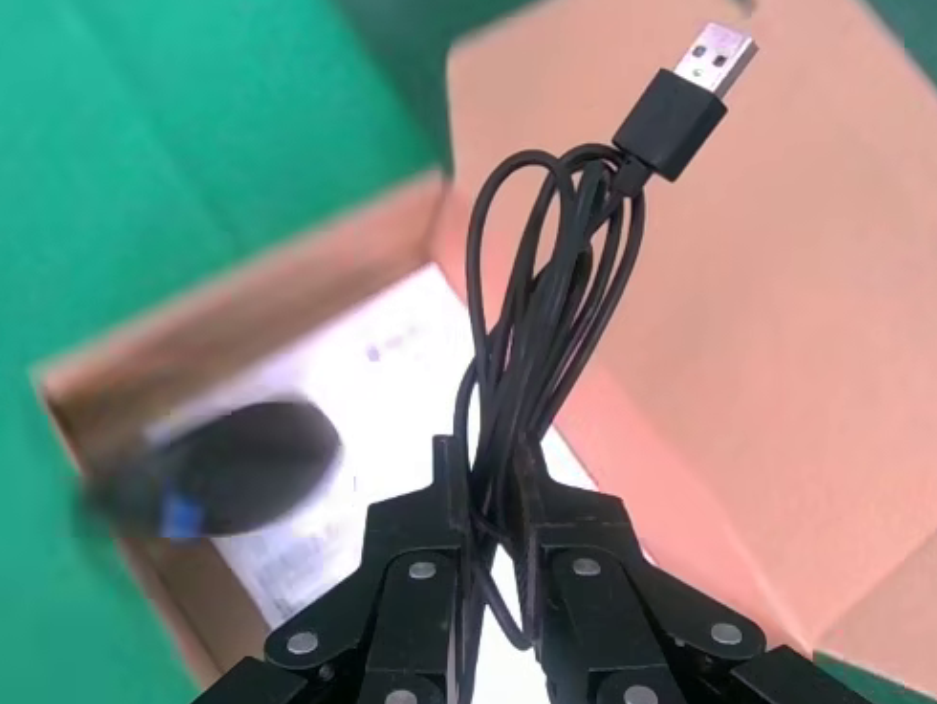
### Is the black mouse seen at (207, 484) lost if only the left half of the frame is kept?
No.

### To drag the black mouse seen at (207, 484) toward the centre of the photo, which way should it be pulled, right or left?
Right.

